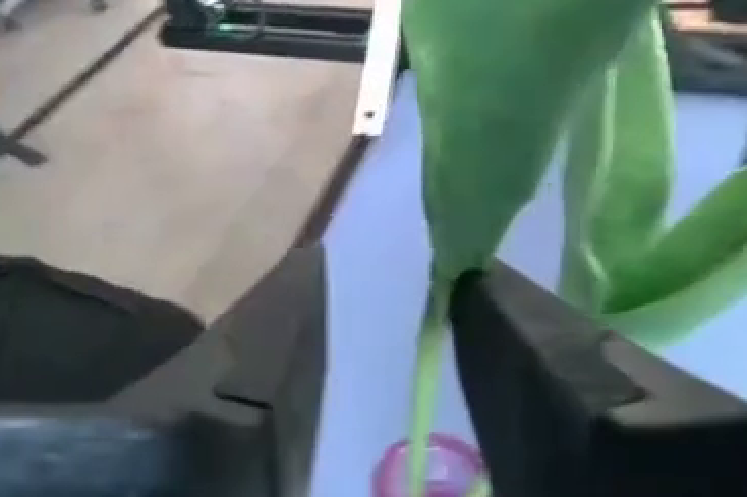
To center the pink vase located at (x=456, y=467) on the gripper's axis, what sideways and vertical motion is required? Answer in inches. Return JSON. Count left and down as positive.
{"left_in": -1.2, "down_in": 4.3}
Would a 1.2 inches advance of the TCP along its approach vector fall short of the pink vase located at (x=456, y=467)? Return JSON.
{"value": true}
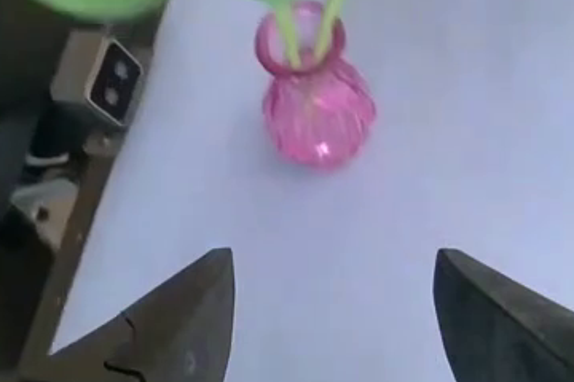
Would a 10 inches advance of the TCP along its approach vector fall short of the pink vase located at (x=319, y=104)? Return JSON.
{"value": false}
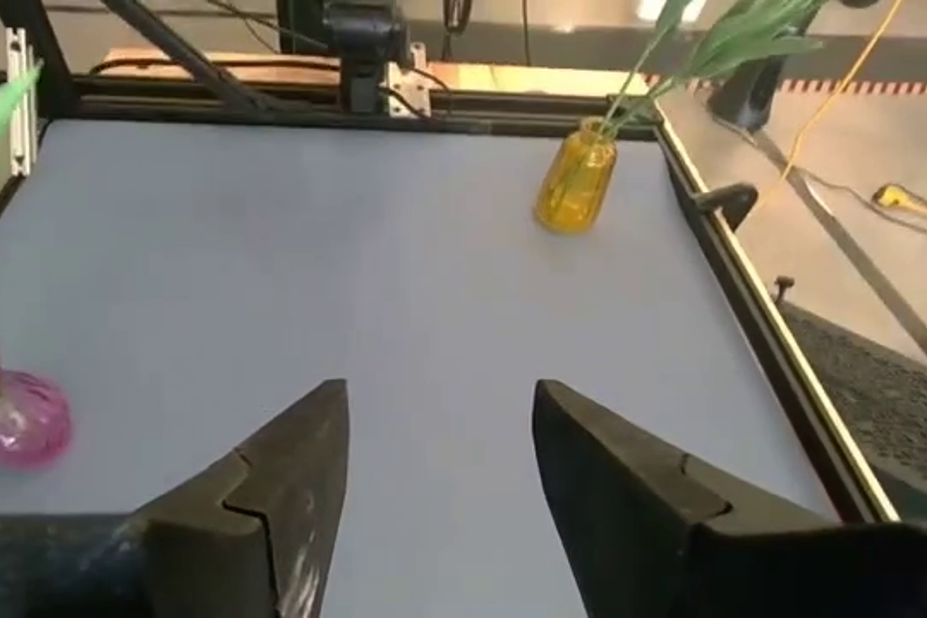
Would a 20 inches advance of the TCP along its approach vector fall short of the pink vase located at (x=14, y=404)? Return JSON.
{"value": false}
